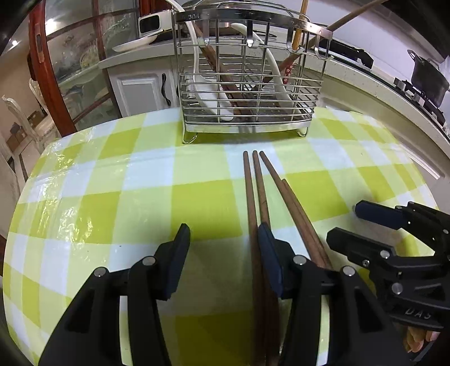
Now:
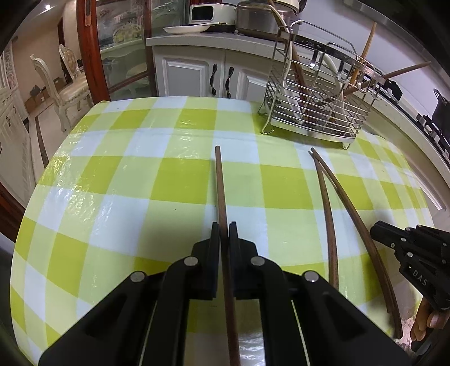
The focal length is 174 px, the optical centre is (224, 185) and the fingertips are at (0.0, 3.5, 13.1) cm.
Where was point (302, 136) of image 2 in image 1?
[234, 134]
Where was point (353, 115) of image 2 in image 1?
[298, 90]
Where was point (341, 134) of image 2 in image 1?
[287, 119]
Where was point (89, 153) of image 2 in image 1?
[38, 199]
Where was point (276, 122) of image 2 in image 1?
[192, 127]
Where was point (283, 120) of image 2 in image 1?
[201, 122]
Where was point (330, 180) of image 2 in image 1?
[276, 186]
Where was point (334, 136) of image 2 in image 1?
[280, 123]
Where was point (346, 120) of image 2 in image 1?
[290, 99]
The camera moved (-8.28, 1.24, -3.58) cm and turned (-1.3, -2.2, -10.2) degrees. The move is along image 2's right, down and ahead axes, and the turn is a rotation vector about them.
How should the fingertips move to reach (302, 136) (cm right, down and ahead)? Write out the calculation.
Match in image 1: (234, 134)
Lens distortion: too large to triangulate
Depth by eye: about 24.2 cm
Right of the camera: about 12.1 cm
Down from the camera: about -7.6 cm
From the fingertips = (right, down, depth) - fingertips = (12.1, -7.6, 24.2) - (0.0, 3.5, 13.1) = (12.1, -11.1, 11.1) cm
Between the fingers? no
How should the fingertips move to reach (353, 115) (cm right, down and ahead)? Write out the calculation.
Match in image 1: (298, 90)
Lens distortion: too large to triangulate
Depth by eye: about 19.0 cm
Right of the camera: about 19.2 cm
Down from the camera: about -10.4 cm
From the fingertips = (right, down, depth) - fingertips = (19.2, -10.4, 19.0) - (0.0, 3.5, 13.1) = (19.2, -13.9, 5.9) cm
Between the fingers? no
